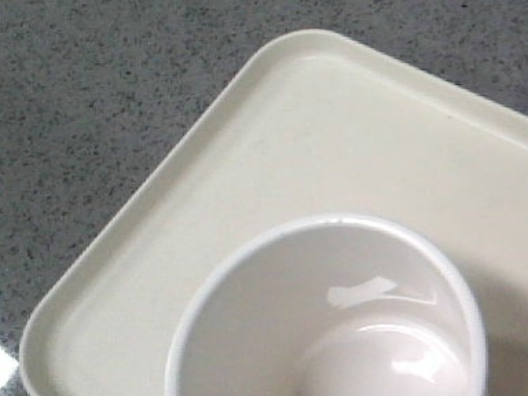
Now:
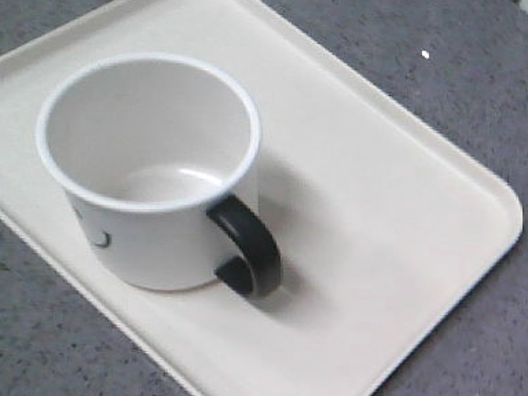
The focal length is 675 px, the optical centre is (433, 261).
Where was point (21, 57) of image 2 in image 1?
[115, 233]
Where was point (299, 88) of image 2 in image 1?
[460, 164]
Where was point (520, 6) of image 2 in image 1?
out of view
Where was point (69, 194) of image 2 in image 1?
out of view
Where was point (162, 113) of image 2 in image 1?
[300, 300]
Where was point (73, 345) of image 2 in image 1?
out of view
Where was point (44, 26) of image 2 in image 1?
[133, 173]
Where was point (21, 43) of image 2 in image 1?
[112, 205]
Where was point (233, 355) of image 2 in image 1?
out of view
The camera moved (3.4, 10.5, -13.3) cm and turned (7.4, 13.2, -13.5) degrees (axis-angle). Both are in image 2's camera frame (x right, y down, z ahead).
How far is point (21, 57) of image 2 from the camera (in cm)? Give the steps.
In image 1: (115, 233)
Lens distortion: small
Corrected for the turn = (115, 233) rotated by (-7.4, -13.2, 13.5) degrees = (-91, 218)
Disparity in y = 218 − 57 = 161 px
Pixels from centre = 218 − 261 = -43 px
Depth = (focal length × move down − pixels from centre × move ahead) ÷ disparity = (675 × 10.5 − (-43) × (-13.3)) ÷ 161 = (7087.5 − 571.9) ÷ 161 = 6515.6 ÷ 161 = 40.5 cm
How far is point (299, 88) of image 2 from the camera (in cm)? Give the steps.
In image 1: (460, 164)
Lens distortion: small
Corrected for the turn = (460, 164) rotated by (-7.4, -13.2, 13.5) degrees = (317, 241)
Disparity in y = 241 − 88 = 153 px
Pixels from centre = 241 − 261 = -20 px
Depth = (focal length × move down − pixels from centre × move ahead) ÷ disparity = (675 × 10.5 − (-20) × (-13.3)) ÷ 153 = (7087.5 − 266) ÷ 153 = 6821.5 ÷ 153 = 44.6 cm
